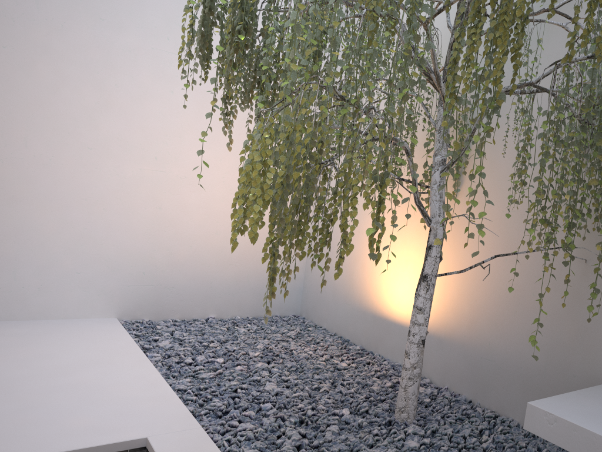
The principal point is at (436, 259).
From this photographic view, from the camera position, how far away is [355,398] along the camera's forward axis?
2793 mm

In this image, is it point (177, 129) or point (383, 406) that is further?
point (177, 129)

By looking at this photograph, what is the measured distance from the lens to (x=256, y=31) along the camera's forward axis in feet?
6.87

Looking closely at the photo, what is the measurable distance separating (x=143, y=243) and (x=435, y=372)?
2.45m

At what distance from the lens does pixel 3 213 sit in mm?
3194

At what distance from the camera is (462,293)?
309 centimetres

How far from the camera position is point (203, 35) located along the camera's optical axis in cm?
205

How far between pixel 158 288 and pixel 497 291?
2.72 meters

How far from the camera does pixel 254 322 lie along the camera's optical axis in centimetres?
420

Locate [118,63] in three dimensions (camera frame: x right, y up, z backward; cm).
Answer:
(-229, 138, -348)

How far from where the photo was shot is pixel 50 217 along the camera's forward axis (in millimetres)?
3359

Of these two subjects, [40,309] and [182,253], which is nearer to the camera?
[40,309]

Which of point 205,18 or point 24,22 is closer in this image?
point 205,18

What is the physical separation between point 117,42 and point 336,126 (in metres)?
2.48

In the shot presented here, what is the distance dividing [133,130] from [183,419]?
243 cm

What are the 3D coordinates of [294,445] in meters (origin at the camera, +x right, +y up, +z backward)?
(-0.62, -0.81, -2.15)

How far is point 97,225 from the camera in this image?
3.54 metres

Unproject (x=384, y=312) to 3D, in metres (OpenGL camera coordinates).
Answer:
(-0.41, -0.40, -3.70)

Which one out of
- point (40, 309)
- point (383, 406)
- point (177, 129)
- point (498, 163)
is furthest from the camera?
point (177, 129)

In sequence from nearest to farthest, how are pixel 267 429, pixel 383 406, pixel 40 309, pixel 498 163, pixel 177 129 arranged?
pixel 267 429 < pixel 383 406 < pixel 498 163 < pixel 40 309 < pixel 177 129

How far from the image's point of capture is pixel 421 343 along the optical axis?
99.3 inches

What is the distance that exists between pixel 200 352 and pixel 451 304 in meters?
1.66

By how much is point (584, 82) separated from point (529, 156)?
0.38m
